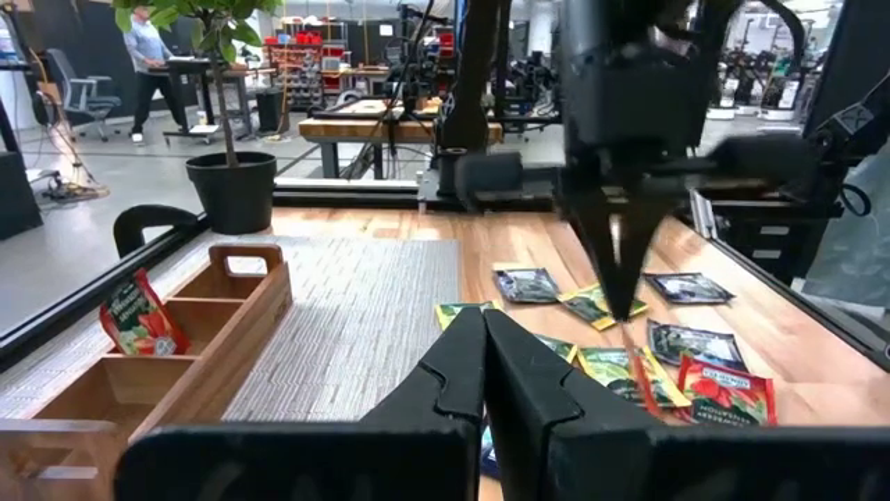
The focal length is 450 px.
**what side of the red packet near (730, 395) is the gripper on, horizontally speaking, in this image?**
left

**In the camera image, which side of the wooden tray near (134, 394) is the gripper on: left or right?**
right

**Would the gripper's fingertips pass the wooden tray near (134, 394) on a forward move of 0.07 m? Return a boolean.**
false

